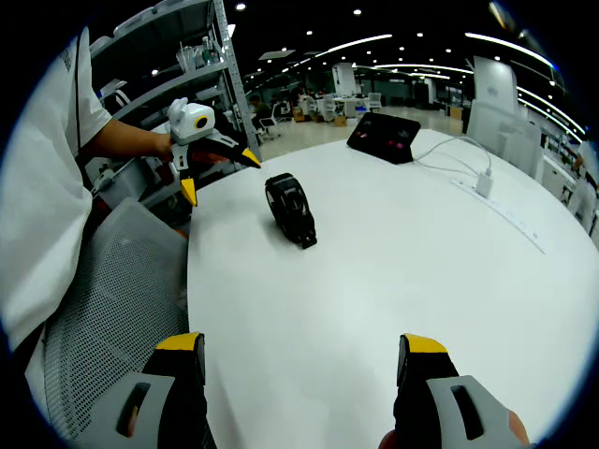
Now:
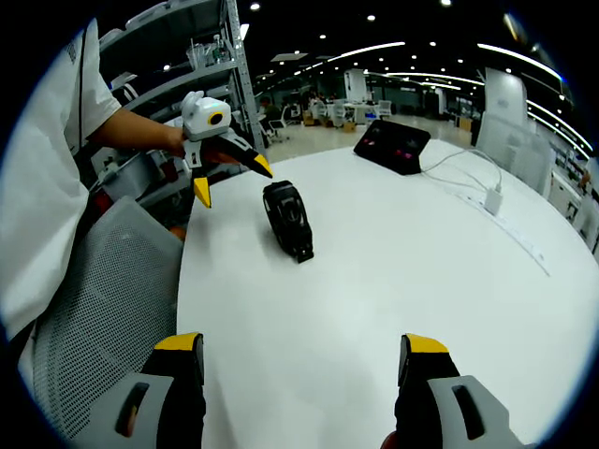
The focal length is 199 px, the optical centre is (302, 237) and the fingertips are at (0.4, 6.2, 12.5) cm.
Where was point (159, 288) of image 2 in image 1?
[166, 286]
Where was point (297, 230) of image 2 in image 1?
[300, 218]
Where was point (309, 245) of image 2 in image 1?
[312, 232]
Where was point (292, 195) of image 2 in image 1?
[294, 185]
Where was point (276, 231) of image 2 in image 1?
[279, 221]
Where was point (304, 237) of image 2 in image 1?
[307, 224]
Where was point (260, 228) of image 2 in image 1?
[264, 219]
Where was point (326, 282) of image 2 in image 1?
[327, 273]
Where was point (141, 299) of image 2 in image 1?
[150, 297]
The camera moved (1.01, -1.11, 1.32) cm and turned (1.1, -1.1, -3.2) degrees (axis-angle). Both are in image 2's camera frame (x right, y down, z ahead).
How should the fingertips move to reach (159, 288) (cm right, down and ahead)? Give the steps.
Match in image 1: (166, 286)
Lens distortion: too large to triangulate
Depth by eye: about 25.3 cm
Right of the camera: about -23.1 cm
Down from the camera: about 8.2 cm
Offset = (right, down, depth) - fingertips = (-23.1, 8.2, 25.3) - (0.4, 6.2, 12.5) = (-23.5, 2.0, 12.8) cm
If I closed now, would that point be between the fingertips? no
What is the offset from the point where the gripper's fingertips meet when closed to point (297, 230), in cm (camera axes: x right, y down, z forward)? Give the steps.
Match in image 1: (300, 218)
Lens distortion: small
Without the rotation = (300, 218) rotated by (-1.1, 1.1, 3.2) degrees = (305, 222)
Shift in x = 305 - 297 = 8 px, too small to triangulate
Depth by eye: about 25.9 cm
Right of the camera = (x - centre x) * depth / focal length = (297 - 302) * 25.9 / 199 = -0.7 cm
Down from the camera = (y - centre y) * depth / focal length = (230 - 237) * 25.9 / 199 = -0.9 cm
Offset = (right, down, depth) - fingertips = (-0.7, -0.9, 25.9) - (0.4, 6.2, 12.5) = (-1.1, -7.1, 13.4) cm
If I closed now, would that point be between the fingertips? no
